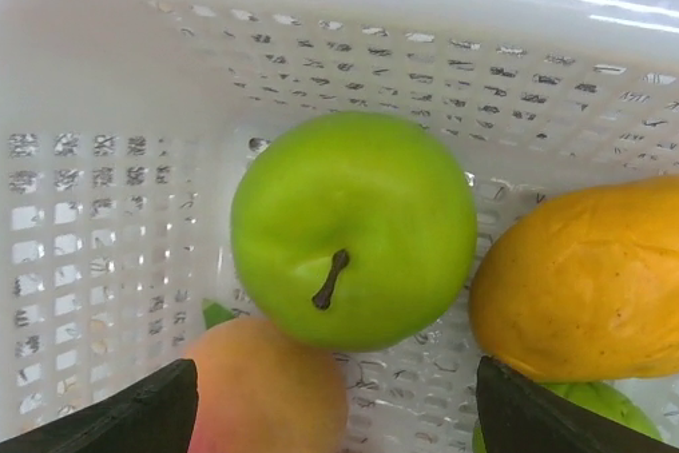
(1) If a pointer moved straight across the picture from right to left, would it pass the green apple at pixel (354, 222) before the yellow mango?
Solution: no
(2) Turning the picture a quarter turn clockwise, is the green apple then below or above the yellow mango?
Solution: above
